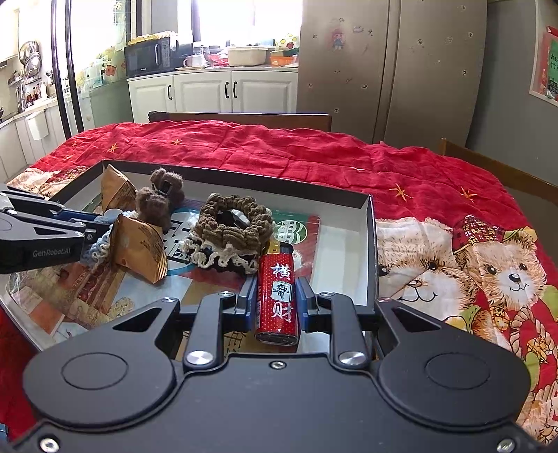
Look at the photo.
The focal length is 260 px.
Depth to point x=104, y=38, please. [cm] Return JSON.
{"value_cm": 133.3}
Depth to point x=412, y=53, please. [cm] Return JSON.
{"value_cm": 88.7}
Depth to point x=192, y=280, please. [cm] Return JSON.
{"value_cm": 18.1}
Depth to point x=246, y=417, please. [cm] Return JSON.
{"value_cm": 3.8}
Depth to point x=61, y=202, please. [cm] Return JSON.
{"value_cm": 22.2}
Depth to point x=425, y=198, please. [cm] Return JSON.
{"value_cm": 28.0}
